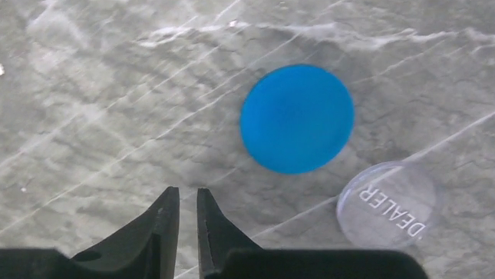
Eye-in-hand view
Q: What is the Euclidean distance between the grey marbled counter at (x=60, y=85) and the flat blue round disc at (x=297, y=118)? In centimeters, please.
A: roughly 10.7 centimeters
Q: Is the flat blue round disc's width under 3 centimeters? Return a boolean.
A: false
Q: What distance separates the grey marbled counter from the camera? In centimeters, please.
A: roughly 14.9 centimeters
